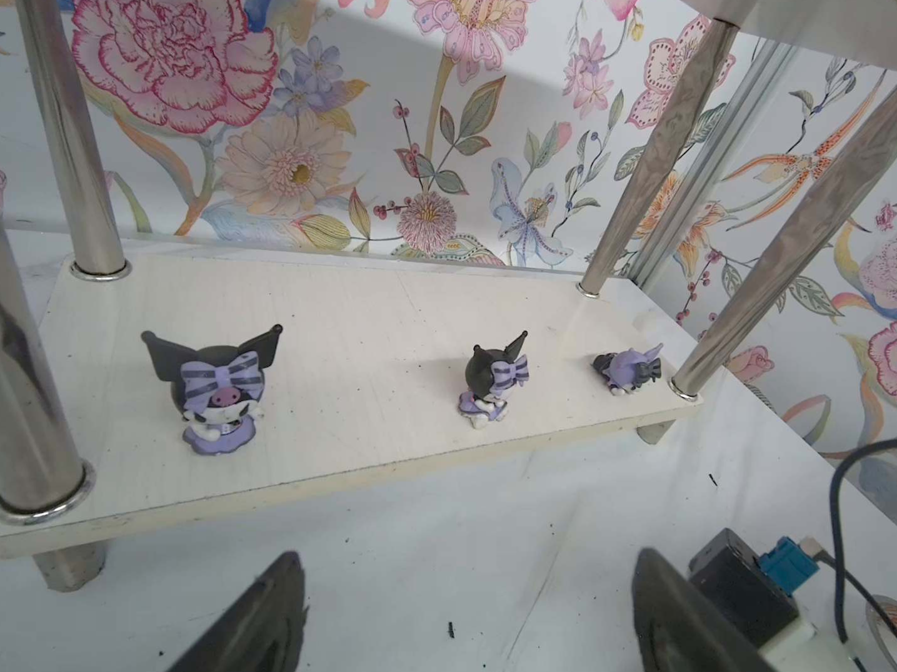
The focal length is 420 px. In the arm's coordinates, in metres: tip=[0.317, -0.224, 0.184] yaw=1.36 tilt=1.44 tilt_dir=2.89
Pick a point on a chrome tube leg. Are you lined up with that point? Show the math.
Chrome tube leg: at (891, 126)
Where the gripper would land if lowered vertically: below the image
Error right in the image ≈ 0.253 m
Error up in the image ≈ 0.252 m
Image right, in the arm's axes = (cos(yaw), sin(yaw)) = (cos(1.36), sin(1.36)) = (0.209, 0.978)
Image up, in the arm's axes = (-sin(yaw), cos(yaw)) = (-0.978, 0.209)
Move = error right × image right + error up × image up = 0.253 × (0.209, 0.978) + 0.252 × (-0.978, 0.209) = (-0.194, 0.300) m
New position = tip + move = (0.317, -0.224) + (-0.194, 0.300) = (0.123, 0.076) m
Distance to move = √((-0.194)² + 0.300²) = 0.357 m
Lined up (within 0.02 m)? 0.357 ≥ 0.02, so no
